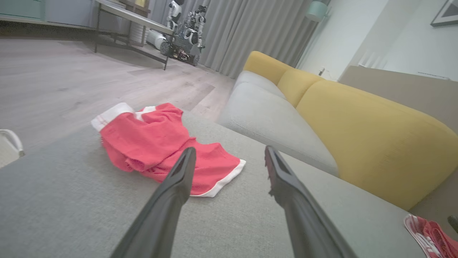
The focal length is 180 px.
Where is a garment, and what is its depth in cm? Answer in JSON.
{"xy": [157, 150], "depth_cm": 25.7}
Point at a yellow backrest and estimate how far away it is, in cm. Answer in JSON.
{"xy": [365, 132], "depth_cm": 76.3}
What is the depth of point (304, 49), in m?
3.418
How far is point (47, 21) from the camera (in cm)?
141.9
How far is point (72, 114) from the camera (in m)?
0.862
